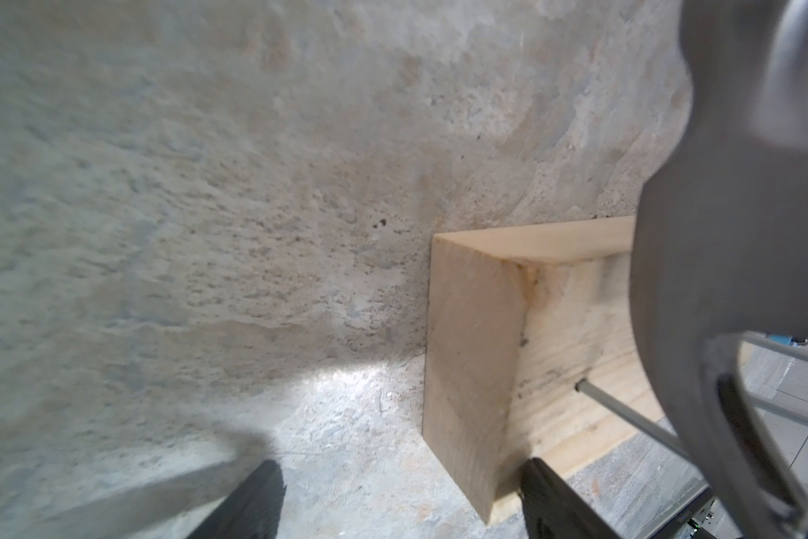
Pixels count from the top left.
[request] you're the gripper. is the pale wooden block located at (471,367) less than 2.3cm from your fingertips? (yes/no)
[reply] No
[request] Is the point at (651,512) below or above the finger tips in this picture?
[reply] Below
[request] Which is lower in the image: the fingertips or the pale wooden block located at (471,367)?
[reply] The fingertips
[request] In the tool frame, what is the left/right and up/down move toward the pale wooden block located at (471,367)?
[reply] Right 2.0cm, then up 2.9cm
